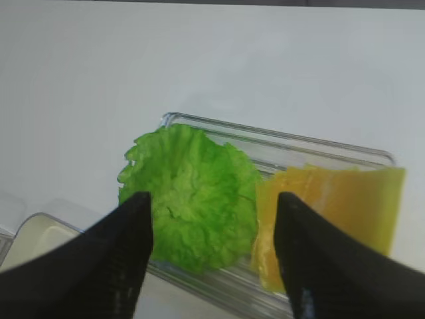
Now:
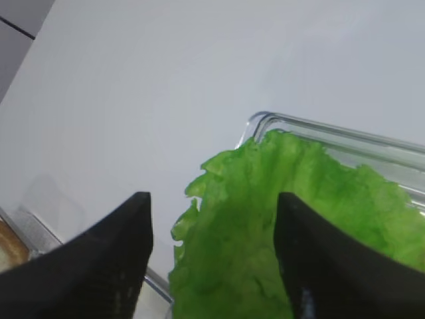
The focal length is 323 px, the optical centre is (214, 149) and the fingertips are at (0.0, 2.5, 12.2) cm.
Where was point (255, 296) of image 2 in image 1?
[167, 217]
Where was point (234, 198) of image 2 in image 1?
[154, 159]
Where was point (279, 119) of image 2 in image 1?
[180, 116]
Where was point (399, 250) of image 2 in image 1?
[243, 185]
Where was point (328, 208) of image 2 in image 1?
[208, 166]
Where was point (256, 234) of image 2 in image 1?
[167, 180]
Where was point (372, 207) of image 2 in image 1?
[231, 164]
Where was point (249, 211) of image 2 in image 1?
[163, 168]
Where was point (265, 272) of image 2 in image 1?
[173, 203]
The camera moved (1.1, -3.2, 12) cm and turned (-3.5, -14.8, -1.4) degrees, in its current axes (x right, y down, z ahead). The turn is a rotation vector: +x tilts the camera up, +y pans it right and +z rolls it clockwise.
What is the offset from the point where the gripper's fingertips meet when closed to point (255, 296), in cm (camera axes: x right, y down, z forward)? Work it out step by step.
Same point in image 1: (167, 217)
Lens distortion: small
With the camera's turn undone = (167, 217) rotated by (3.5, 14.8, 1.4) degrees = (250, 196)
Disparity in y = 196 - 296 = -100 px
Pixels from centre = 196 - 149 = 47 px
Depth = (focal length · move down - pixels from centre · move ahead) / disparity = (323 · (-3.2) - 47 · 12) / (-100) = (-1033.6 - 564) / (-100) = -1597.6 / (-100) = 16.0 cm
Right of the camera = (x - centre x) · depth / focal length = (255 - 214) · 16.0 / 323 = 2.0 cm
Down from the camera = (y - centre y) · depth / focal length = (296 - 149) · 16.0 / 323 = 7.3 cm
Offset = (right, down, depth) - fingertips = (2.0, 7.3, 16.0) - (0.0, 2.5, 12.2) = (2.0, 4.8, 3.8) cm
If I closed now, would that point be between the fingertips? no
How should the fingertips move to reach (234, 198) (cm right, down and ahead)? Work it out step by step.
Same point in image 1: (154, 159)
Lens distortion: small
With the camera's turn undone = (154, 159) rotated by (3.5, 14.8, 1.4) degrees = (238, 139)
Disparity in y = 139 - 198 = -59 px
Pixels from centre = 139 - 149 = -10 px
Depth = (focal length · move down - pixels from centre · move ahead) / disparity = (323 · (-3.2) - (-10) · 12) / (-59) = (-1033.6 - (-120)) / (-59) = -913.6 / (-59) = 15.5 cm
Right of the camera = (x - centre x) · depth / focal length = (234 - 214) · 15.5 / 323 = 1.0 cm
Down from the camera = (y - centre y) · depth / focal length = (198 - 149) · 15.5 / 323 = 2.4 cm
Offset = (right, down, depth) - fingertips = (1.0, 2.4, 15.5) - (0.0, 2.5, 12.2) = (1.0, -0.1, 3.3) cm
If I closed now, would that point be between the fingertips? no
